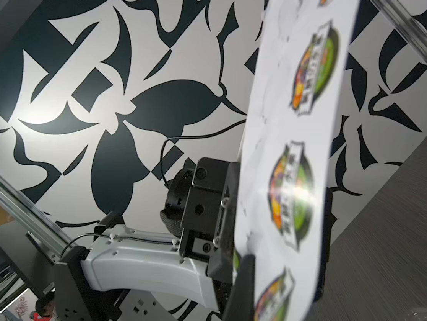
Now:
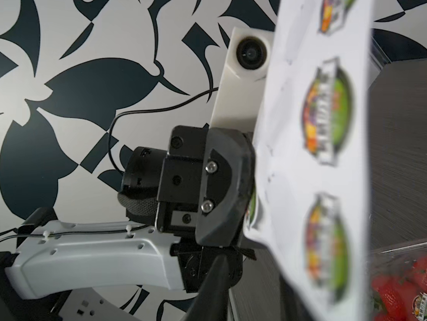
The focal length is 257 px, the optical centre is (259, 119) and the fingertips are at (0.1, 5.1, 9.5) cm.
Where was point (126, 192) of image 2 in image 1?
[167, 211]
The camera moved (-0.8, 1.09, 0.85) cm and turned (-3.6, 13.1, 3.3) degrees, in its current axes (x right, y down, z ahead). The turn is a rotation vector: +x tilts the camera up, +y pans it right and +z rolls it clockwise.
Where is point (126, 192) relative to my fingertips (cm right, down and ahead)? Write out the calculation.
Same point in image 1: (167, 211)
Lens distortion: small, but non-square pixels can throw off triangulation
Depth by eye ≈ 21.9 cm
Right of the camera ≈ -11.3 cm
Down from the camera ≈ 5.8 cm
Offset = (right, down, depth) - fingertips = (-11.3, 5.8, 21.9) - (0.1, 5.1, 9.5) = (-11.4, 0.7, 12.4) cm
Between the fingers? no
